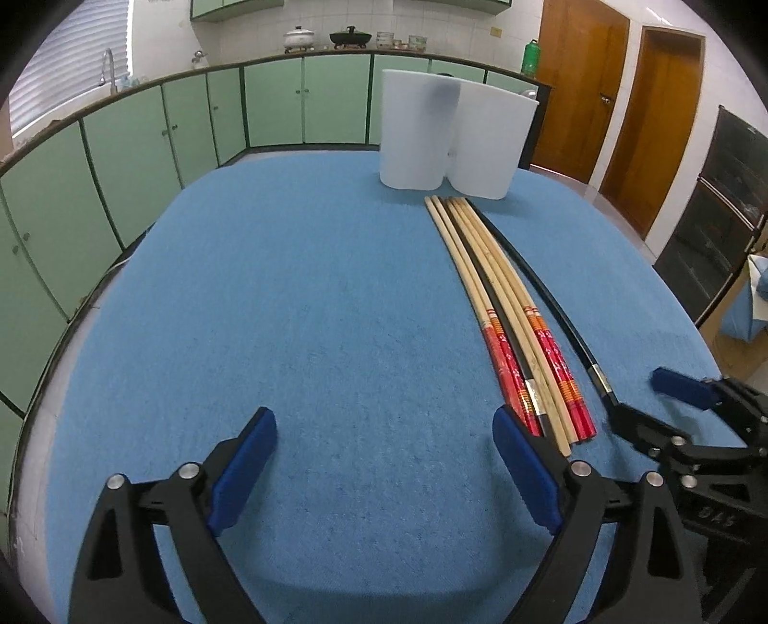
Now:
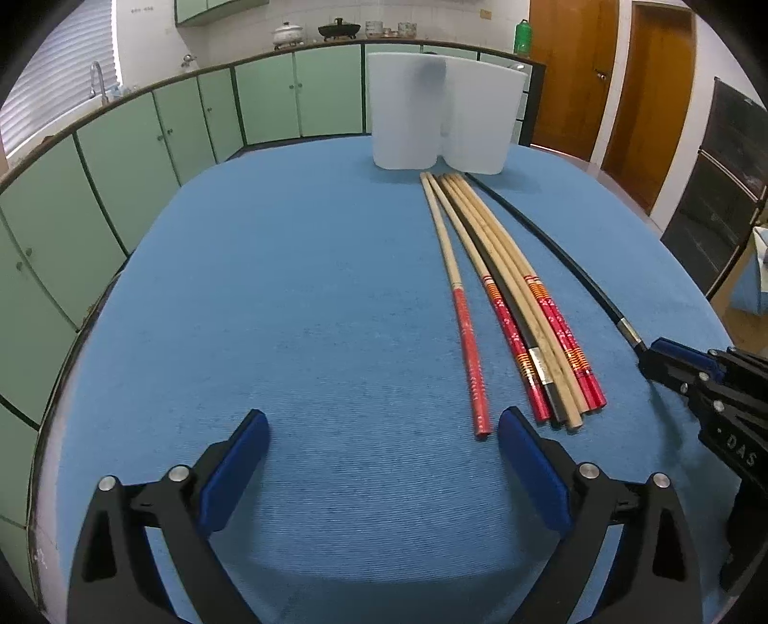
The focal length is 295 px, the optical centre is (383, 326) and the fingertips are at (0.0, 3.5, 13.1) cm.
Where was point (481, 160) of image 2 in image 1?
[486, 185]
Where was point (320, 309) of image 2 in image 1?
[323, 330]
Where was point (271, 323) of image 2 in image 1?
[273, 341]
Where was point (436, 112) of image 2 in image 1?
[445, 134]
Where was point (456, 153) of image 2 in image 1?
[461, 176]
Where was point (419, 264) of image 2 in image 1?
[423, 290]
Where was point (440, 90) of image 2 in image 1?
[452, 112]
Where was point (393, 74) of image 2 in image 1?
[407, 93]
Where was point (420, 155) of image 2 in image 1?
[426, 176]
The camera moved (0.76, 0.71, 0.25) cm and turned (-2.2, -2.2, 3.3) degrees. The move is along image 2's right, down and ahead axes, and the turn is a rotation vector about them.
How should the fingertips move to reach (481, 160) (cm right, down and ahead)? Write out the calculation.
In image 1: (486, 185)
Lens distortion: too large to triangulate
Estimated depth ≈ 25.4 cm
Right of the camera ≈ 10.0 cm
Down from the camera ≈ -16.9 cm
Offset = (right, down, depth) - fingertips = (10.0, -16.9, 25.4) - (0.0, 3.5, 13.1) = (10.0, -20.4, 12.3) cm
Between the fingers? no
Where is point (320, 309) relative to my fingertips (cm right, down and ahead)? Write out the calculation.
In image 1: (323, 330)
Lens distortion: small
Corrected for the turn = (323, 330) rotated by (2.2, 2.2, -3.3) degrees = (335, 322)
Parallax in x = 335 - 320 = 15 px
Pixels from centre = 335 - 383 = -48 px
Depth = (focal length × move right - pixels from centre × move ahead) / parallax = (295 × 0.76 - (-48) × 0.25) / 15 = (224.2 - (-12)) / 15 = 236.2 / 15 = 15.7 cm
Right of the camera = (x - centre x) × depth / focal length = (320 - 383) × 15.7 / 295 = -3.4 cm
Down from the camera = (y - centre y) × depth / focal length = (309 - 326) × 15.7 / 295 = -0.9 cm
Offset = (right, down, depth) - fingertips = (-3.4, -0.9, 15.7) - (0.0, 3.5, 13.1) = (-3.4, -4.4, 2.6) cm
Between the fingers? no
